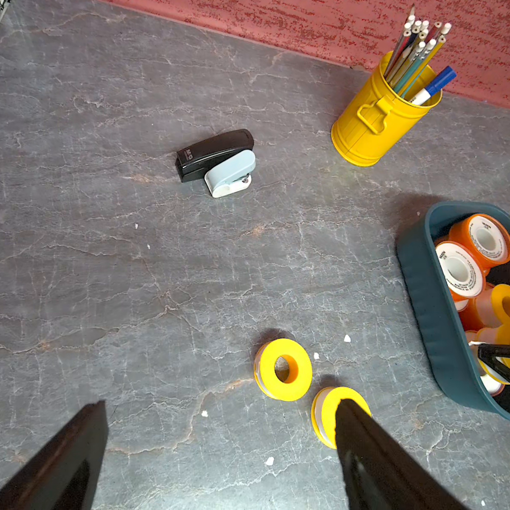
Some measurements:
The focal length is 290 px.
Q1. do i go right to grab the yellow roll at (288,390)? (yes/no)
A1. yes

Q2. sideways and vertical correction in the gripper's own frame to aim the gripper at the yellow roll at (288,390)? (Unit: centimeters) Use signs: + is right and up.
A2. [7.2, -16.4]

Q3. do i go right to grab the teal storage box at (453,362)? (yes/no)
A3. yes

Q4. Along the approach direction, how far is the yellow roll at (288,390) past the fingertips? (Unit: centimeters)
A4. 14.1

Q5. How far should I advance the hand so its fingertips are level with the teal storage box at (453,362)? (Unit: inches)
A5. 6.9

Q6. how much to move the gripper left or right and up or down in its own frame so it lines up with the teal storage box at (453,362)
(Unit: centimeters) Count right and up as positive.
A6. [26.5, -16.2]

